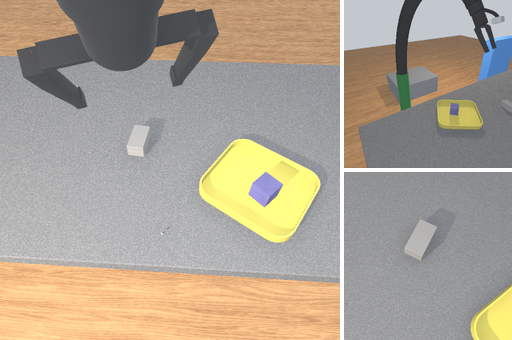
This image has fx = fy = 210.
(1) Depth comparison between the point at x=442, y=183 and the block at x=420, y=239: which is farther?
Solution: The point at x=442, y=183.
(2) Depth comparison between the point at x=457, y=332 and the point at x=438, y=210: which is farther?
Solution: The point at x=438, y=210.
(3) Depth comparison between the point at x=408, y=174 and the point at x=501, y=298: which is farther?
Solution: The point at x=408, y=174.
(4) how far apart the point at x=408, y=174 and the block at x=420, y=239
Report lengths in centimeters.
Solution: About 16.6 centimeters.
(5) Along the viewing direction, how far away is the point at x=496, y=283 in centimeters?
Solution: About 39.1 centimeters.
